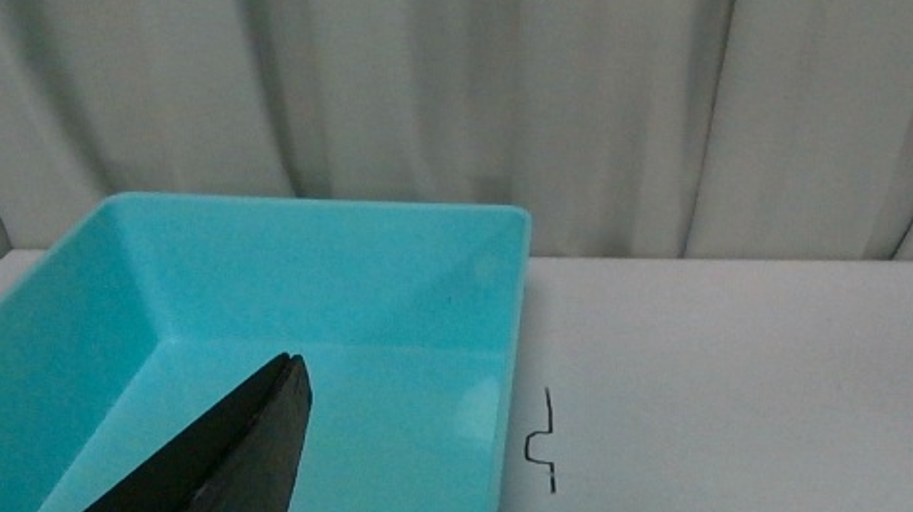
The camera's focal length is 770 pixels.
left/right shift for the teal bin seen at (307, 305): left by 14.4 cm
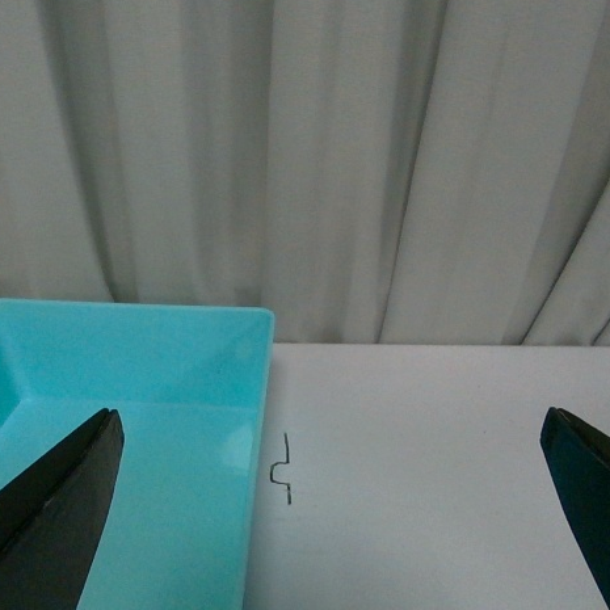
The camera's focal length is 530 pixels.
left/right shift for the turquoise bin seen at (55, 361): left by 20.1 cm
